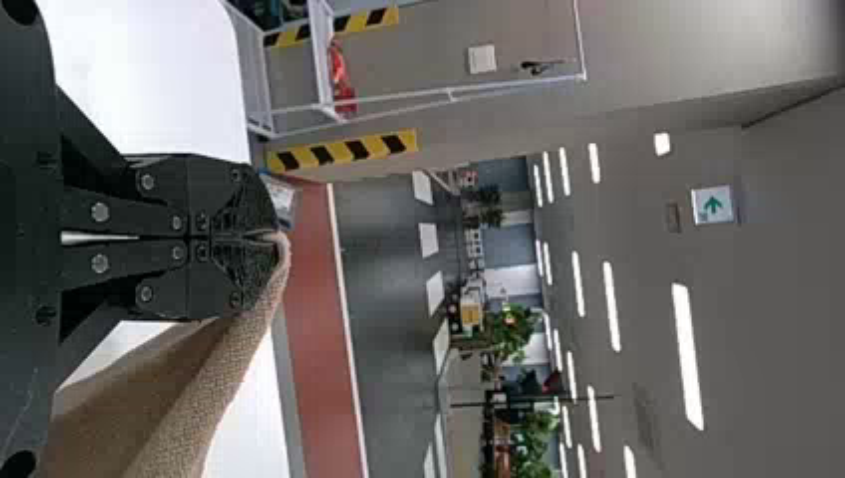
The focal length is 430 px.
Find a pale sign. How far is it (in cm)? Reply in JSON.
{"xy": [714, 206], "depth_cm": 273.4}
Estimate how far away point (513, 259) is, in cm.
1112.7
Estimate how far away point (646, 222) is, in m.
4.448
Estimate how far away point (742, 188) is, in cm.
269.1
